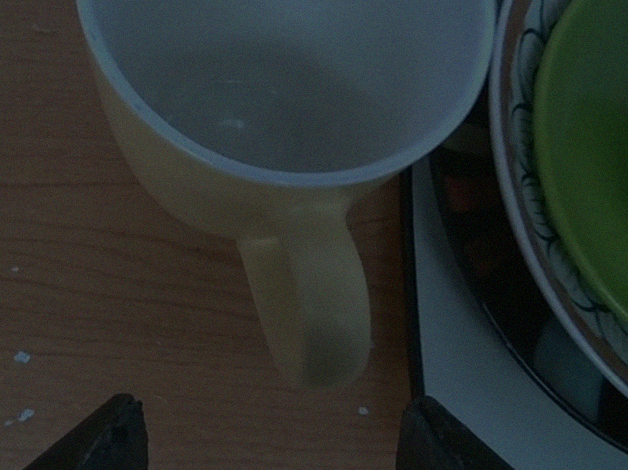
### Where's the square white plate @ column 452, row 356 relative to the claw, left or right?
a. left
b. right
b

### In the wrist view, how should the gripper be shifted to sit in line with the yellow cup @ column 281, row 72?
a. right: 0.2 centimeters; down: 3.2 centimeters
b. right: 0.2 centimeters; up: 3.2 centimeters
b

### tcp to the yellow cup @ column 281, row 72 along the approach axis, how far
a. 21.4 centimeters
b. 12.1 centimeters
b

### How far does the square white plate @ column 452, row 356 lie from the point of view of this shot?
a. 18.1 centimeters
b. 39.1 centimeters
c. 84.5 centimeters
a

